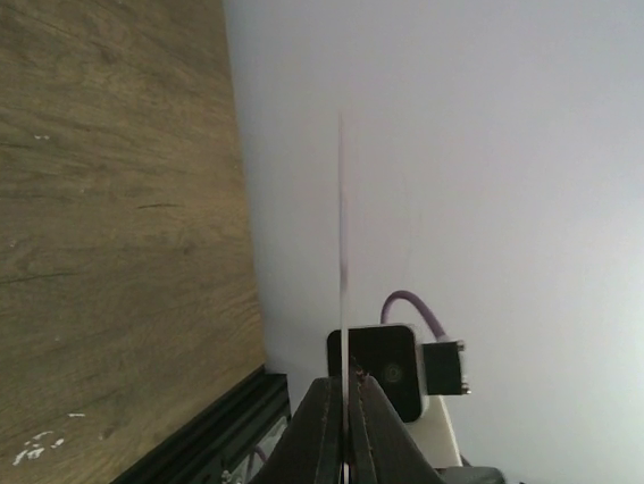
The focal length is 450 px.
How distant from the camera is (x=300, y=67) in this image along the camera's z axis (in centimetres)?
70.6

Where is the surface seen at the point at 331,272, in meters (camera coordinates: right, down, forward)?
(0.015, 0.048, 0.721)

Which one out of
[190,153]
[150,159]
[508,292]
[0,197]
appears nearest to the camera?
[0,197]

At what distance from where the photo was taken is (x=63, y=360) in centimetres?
37.7

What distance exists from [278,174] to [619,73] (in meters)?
0.51

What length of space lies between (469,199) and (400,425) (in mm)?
614

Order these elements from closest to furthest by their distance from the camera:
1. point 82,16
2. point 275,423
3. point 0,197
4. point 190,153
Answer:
point 0,197
point 82,16
point 190,153
point 275,423

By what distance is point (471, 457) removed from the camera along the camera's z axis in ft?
2.24

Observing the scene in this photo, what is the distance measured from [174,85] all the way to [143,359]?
32.5cm

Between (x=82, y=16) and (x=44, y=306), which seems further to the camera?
(x=82, y=16)

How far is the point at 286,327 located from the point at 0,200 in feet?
1.60

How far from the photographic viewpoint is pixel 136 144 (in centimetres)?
48.1

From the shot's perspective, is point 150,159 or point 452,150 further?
point 452,150

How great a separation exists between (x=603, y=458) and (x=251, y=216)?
65.4cm

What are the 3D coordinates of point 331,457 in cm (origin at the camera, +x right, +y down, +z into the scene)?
(0.1, 3.1, 6.5)

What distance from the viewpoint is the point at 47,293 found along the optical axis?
36.9 centimetres

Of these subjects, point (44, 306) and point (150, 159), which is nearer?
point (44, 306)

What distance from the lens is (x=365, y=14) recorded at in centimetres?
66.5

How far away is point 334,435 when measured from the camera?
7.1cm

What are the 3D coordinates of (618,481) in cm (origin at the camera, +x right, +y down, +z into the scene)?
(43.3, 34.9, 62.5)

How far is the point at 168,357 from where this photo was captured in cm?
49.8

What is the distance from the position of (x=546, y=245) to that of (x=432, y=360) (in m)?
0.50

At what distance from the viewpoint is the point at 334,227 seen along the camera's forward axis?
71.2 centimetres
